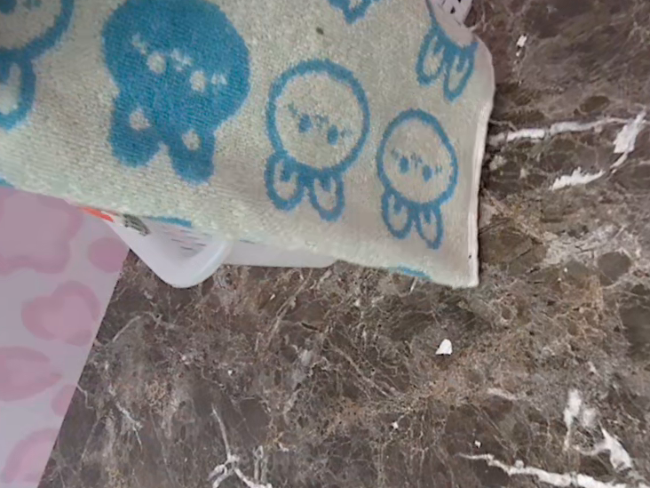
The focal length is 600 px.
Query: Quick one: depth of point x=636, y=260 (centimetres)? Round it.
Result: 26
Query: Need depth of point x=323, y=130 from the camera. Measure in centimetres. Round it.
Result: 28
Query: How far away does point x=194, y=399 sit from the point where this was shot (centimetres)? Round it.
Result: 48
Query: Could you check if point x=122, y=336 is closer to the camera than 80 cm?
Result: Yes.
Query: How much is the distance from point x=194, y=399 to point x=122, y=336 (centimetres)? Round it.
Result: 13
